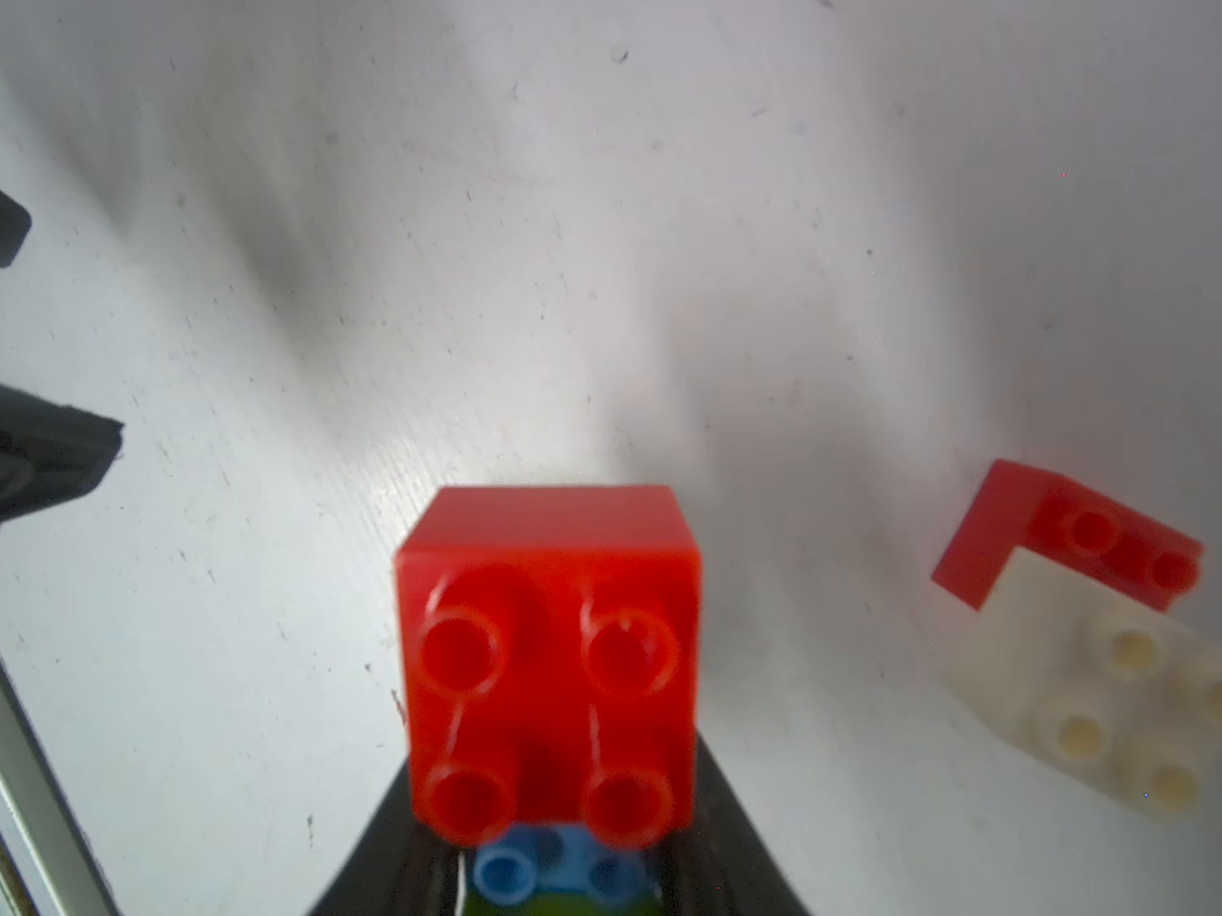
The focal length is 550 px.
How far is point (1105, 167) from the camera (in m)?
0.120
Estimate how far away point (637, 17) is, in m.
0.128
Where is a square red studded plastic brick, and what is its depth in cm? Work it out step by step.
Location: (550, 580)
Edges: (405, 667), (696, 667)
Apparent span = 696 − 405 = 291 px
Real span ≈ 3.2 cm
Distance = focal length × real span / apparent span = 550 × 3.2 / 291 = 6.0 cm
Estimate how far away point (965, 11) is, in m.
0.120
